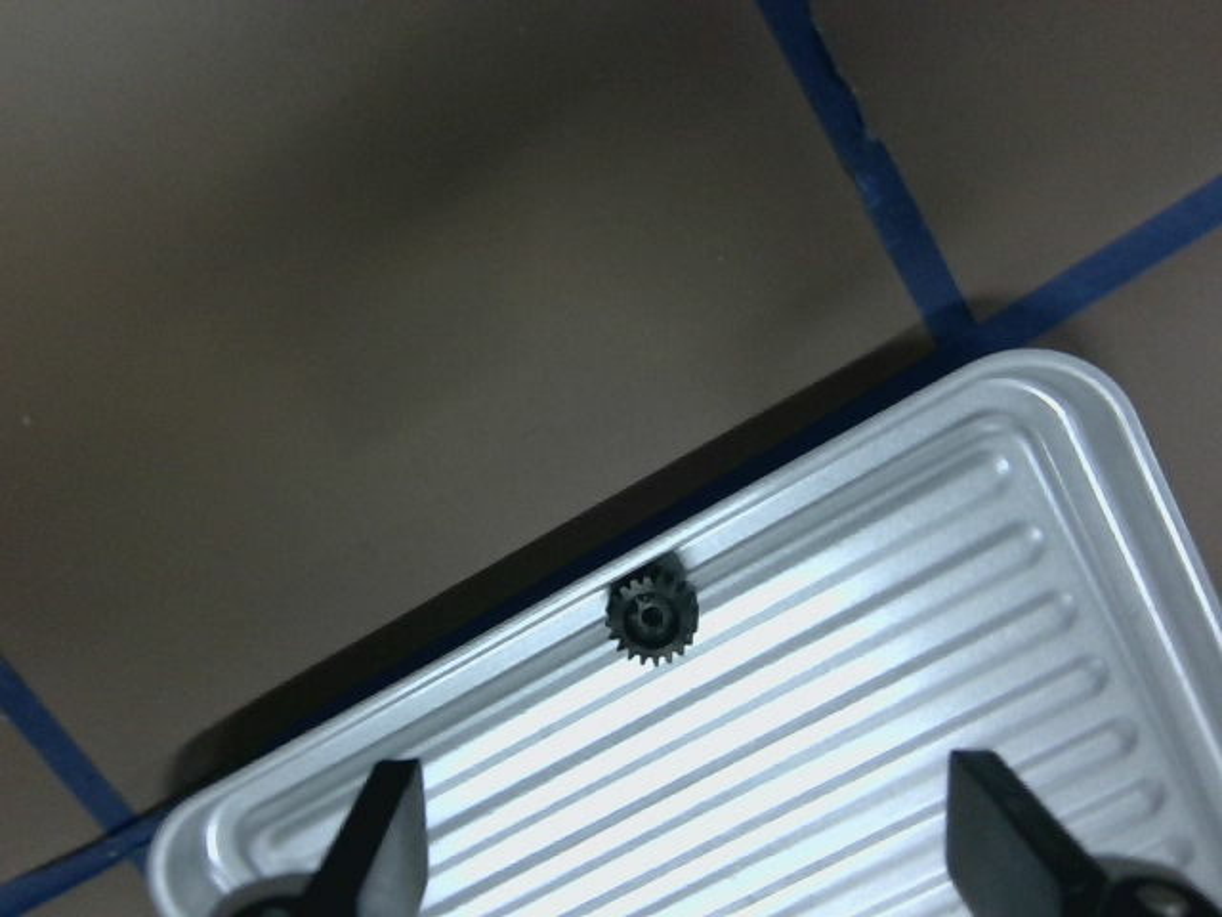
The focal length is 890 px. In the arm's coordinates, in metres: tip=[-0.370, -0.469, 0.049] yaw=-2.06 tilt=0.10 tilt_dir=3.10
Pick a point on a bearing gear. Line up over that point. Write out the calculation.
Bearing gear: pixel (652, 610)
Spot straight below the gripper: (657, 665)
Error right in the image ≈ -0.002 m
Error up in the image ≈ 0.012 m
Image right, in the arm's axes = (cos(yaw), sin(yaw)) = (cos(-2.06), sin(-2.06)) = (-0.470, -0.883)
Image up, in the arm's axes = (-sin(yaw), cos(yaw)) = (0.883, -0.470)
Move = error right × image right + error up × image up = -0.002 × (-0.470, -0.883) + 0.012 × (0.883, -0.470) = (0.012, -0.004) m
Goal = tip + move = (-0.370, -0.469) + (0.012, -0.004) = (-0.358, -0.473) m
Length of the move = √(0.012² + (-0.004)²) = 0.013 m
Lined up to begin with (within 0.02 m)? 0.013 < 0.02, so yes
